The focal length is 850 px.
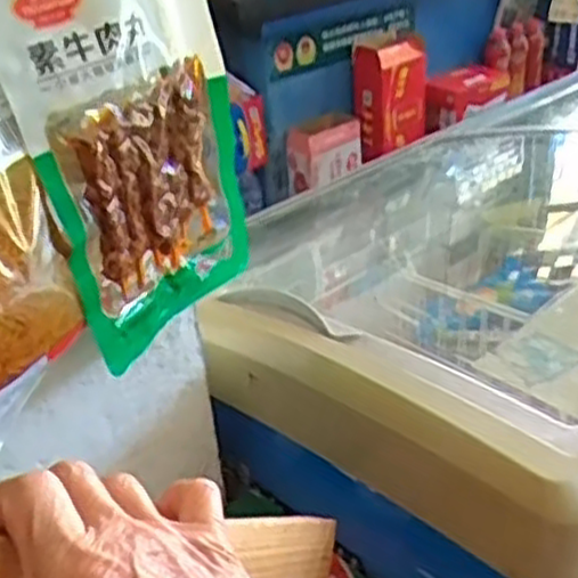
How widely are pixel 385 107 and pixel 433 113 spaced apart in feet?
0.49

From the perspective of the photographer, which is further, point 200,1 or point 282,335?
point 282,335

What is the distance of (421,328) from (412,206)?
0.19 metres

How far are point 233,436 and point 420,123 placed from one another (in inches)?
80.81

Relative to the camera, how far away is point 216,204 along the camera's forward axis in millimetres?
637

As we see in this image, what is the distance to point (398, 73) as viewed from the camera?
2.67 meters

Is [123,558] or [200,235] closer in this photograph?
[123,558]

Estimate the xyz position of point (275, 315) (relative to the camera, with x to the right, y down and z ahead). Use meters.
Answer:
(-0.012, 0.023, 0.732)

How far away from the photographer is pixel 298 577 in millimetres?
495

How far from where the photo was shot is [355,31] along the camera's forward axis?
8.587ft

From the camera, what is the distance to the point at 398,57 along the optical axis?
8.683 feet

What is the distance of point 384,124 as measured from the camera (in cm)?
263.9

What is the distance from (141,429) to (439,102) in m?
2.19

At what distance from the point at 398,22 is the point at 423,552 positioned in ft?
7.33

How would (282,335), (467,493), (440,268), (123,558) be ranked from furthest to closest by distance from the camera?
(440,268) → (282,335) → (467,493) → (123,558)

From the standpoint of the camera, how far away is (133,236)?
1.866ft

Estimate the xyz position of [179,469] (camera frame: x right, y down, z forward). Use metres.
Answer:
(-0.090, 0.149, 0.707)

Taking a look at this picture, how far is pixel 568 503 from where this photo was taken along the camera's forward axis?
1.638ft

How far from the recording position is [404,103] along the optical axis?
2.64m

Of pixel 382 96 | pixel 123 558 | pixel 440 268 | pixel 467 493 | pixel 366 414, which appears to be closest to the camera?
pixel 123 558

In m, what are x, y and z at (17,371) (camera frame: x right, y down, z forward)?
(-0.159, 0.048, 0.509)

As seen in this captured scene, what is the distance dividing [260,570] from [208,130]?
0.31 m

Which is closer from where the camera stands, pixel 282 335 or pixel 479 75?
pixel 282 335
